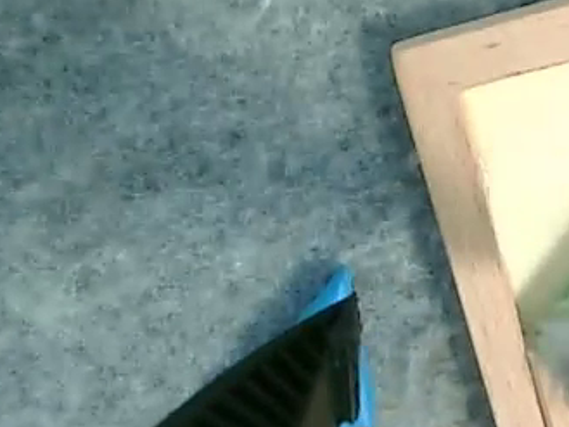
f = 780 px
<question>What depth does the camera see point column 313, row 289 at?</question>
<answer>approx. 15.8 cm</answer>
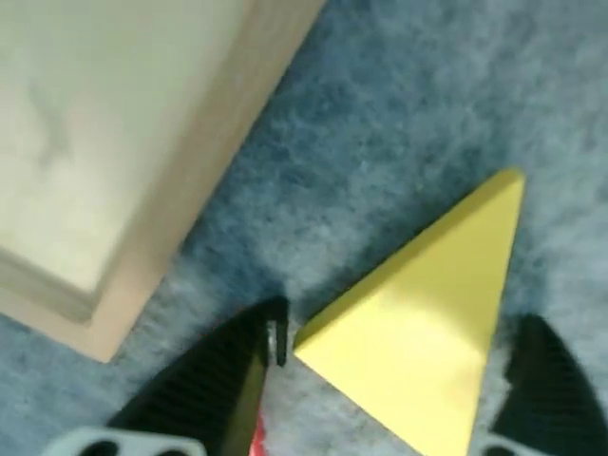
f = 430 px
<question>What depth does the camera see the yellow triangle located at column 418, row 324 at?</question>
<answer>approx. 9.5 cm</answer>
